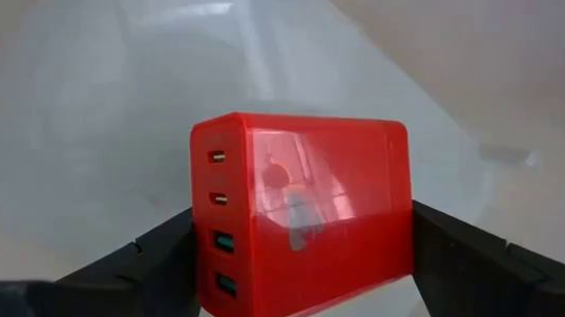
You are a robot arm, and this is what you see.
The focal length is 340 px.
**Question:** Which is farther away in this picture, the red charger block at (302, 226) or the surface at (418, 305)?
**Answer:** the surface at (418, 305)

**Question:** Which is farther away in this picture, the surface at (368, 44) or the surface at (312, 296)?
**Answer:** the surface at (368, 44)

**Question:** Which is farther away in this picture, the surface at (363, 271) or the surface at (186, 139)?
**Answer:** the surface at (186, 139)

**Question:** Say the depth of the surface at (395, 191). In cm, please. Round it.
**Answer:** 9 cm

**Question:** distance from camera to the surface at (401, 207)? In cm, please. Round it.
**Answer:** 9 cm

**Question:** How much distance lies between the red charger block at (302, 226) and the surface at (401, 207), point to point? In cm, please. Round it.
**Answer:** 3 cm

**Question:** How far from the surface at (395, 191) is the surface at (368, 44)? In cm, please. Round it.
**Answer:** 6 cm

